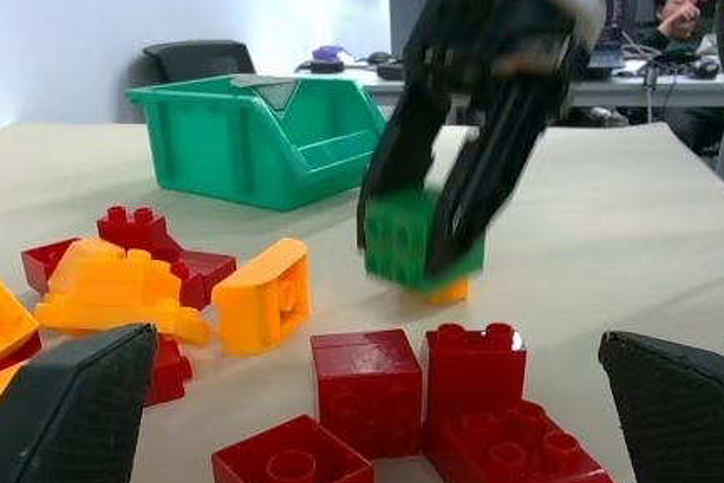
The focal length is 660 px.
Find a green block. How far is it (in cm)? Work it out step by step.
Pixel: (398, 222)
Edges: (424, 190), (424, 290)
Span in pixels = 290 − 190 = 100 px
Actual span ≈ 3.9 cm
Distance = focal length × actual span ÷ span in pixels = 660 × 3.9 ÷ 100 = 25.7 cm
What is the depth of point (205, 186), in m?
0.504
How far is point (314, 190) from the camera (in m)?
0.470
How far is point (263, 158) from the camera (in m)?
0.452
